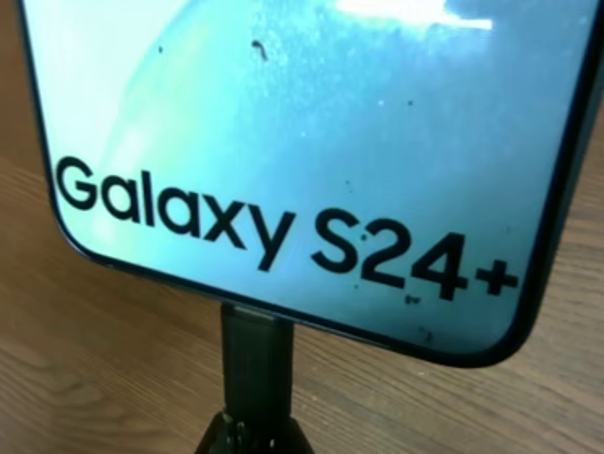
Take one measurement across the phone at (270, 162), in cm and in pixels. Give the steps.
True size ~ 7.3 cm
Opposite edges: (46, 162), (580, 162)
Apparent size = 580 - 46 = 534 px
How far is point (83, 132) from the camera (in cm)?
7.6
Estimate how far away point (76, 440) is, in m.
0.46
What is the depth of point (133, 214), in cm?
7.9
